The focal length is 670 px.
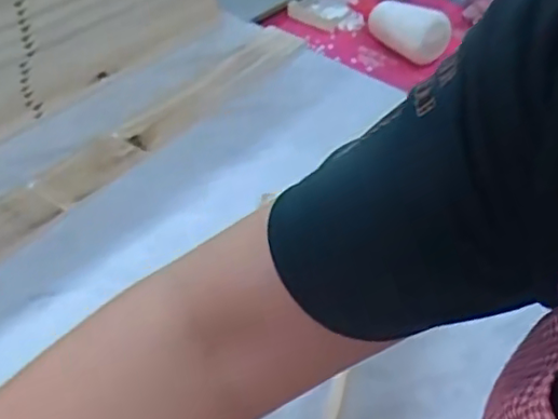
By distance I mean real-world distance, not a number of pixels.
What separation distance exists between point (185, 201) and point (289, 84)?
0.217 metres

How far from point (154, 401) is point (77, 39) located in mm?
495

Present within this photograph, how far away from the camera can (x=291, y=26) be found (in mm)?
868

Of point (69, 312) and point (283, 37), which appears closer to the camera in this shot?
point (69, 312)

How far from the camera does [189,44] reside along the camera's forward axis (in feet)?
2.585

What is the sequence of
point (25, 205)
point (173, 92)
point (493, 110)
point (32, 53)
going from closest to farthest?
1. point (493, 110)
2. point (25, 205)
3. point (32, 53)
4. point (173, 92)

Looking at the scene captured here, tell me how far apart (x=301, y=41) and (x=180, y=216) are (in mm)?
336

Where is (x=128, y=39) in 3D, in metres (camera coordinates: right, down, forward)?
(-0.164, -0.186, 0.730)

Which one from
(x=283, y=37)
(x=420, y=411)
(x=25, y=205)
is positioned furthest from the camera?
(x=283, y=37)

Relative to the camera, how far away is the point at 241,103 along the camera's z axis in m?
0.713

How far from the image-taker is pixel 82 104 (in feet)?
2.316

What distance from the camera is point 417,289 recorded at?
258 mm

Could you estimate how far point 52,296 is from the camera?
0.521m

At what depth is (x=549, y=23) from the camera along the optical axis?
0.686 ft

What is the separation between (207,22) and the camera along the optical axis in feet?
2.742

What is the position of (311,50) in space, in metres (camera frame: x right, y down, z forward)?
(0.039, -0.194, 0.817)

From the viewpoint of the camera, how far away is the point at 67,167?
618mm

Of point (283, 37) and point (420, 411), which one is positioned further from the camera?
point (283, 37)

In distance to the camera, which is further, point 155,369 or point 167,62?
point 167,62

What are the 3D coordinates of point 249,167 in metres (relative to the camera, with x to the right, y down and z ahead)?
(-0.028, -0.041, 0.654)

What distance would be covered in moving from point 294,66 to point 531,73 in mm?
587

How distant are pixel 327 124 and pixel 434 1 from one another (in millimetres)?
390

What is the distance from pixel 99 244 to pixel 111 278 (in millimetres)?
36
